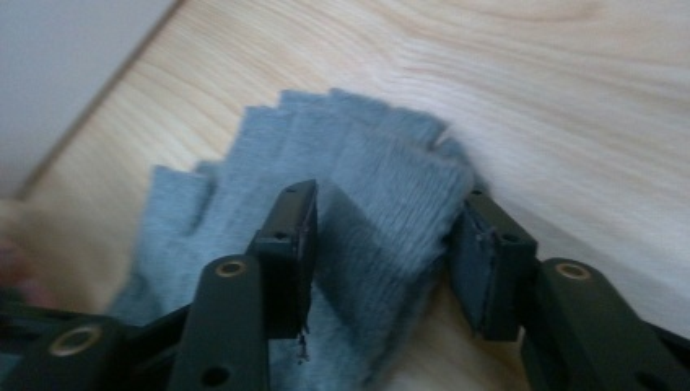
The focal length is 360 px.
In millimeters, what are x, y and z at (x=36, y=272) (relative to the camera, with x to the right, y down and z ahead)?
(-149, 38, 170)

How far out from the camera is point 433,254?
8.5 cm

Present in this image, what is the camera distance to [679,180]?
0.10 meters

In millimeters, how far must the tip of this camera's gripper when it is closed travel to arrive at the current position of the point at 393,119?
32

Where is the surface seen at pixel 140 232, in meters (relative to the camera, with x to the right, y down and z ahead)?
(-0.077, 0.014, 0.132)

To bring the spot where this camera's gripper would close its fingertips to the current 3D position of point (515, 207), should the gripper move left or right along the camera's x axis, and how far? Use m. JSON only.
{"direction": "right", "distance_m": 0.043}

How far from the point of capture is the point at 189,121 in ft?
0.55

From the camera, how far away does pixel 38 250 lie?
17.5 centimetres

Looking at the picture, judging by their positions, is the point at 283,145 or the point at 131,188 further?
the point at 131,188

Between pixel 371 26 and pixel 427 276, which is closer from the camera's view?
pixel 427 276

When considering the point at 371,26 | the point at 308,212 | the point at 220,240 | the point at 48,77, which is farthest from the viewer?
the point at 48,77

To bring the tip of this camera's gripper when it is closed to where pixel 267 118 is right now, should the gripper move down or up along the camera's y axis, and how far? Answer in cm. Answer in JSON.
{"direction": "up", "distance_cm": 3.5}

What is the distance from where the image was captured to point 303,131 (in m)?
0.12

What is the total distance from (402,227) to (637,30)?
10.2 cm

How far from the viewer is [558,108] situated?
112 millimetres

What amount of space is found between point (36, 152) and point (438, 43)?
21.2cm

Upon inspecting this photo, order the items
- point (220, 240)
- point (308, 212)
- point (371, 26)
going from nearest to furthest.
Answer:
1. point (308, 212)
2. point (220, 240)
3. point (371, 26)

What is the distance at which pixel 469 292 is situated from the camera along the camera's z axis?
0.08 metres

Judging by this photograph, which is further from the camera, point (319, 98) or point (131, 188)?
point (131, 188)

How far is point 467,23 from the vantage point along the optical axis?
134 mm

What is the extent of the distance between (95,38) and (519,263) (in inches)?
8.69

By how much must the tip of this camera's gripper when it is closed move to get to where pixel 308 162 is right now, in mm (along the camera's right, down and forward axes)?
(-20, -17, 2)

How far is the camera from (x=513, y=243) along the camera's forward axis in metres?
0.07

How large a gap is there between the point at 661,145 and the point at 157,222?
0.527 feet

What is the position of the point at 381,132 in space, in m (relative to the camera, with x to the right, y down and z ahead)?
(0.011, -0.018, 0.101)

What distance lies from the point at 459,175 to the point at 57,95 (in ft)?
0.68

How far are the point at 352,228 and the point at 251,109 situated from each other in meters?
0.07
